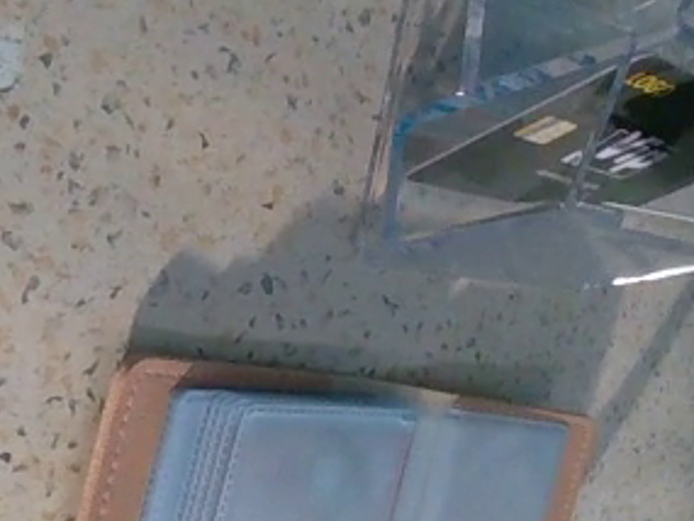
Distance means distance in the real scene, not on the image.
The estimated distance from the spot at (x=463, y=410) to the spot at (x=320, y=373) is 4.6 cm.
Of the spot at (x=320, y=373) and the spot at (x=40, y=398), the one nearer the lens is the spot at (x=40, y=398).
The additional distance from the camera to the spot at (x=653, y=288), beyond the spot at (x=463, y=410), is 8.7 cm.
